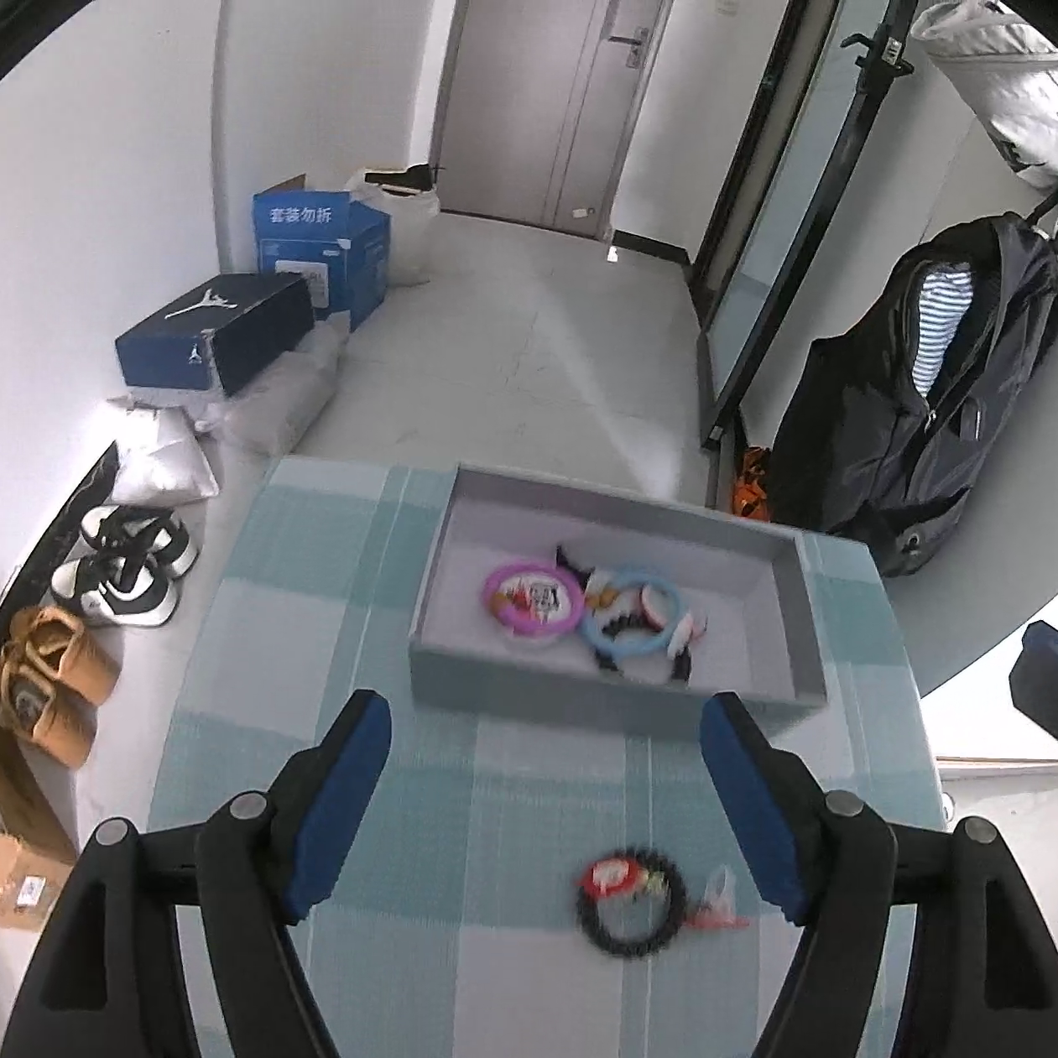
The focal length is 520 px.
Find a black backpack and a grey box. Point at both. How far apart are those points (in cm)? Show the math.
Black backpack: pixel (877, 463), depth ~ 42.1 cm
Grey box: pixel (737, 570), depth ~ 27.8 cm
Gap across the image ~ 24.1 cm
Depth gap = 42.1 - 27.8 = 14.3 cm
Distance = sqrt(gap across the image**2 + depth gap**2) = sqrt(24.1**2 + 14.3**2) = 28.0 cm
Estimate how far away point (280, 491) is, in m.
0.281
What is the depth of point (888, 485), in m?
0.426
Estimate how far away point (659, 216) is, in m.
1.855
